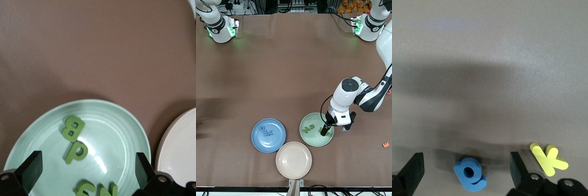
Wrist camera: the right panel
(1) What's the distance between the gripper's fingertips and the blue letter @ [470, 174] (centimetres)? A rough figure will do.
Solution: 2 centimetres
